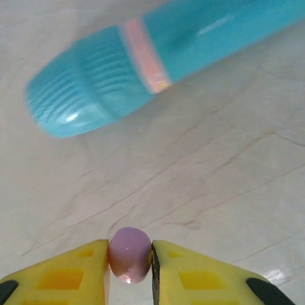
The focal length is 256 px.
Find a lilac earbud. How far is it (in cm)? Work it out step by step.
Pixel: (130, 255)
Edges: (127, 282), (131, 227)
Apparent size = √((131 - 127)² + (282 - 227)²) = 55 px
Physical size ≈ 1.8 cm
Distance from the camera = focal length × physical size / apparent size = 256 × 1.8 / 55 = 8.4 cm
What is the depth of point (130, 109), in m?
0.129
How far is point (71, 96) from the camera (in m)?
0.122
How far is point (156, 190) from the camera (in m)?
0.154
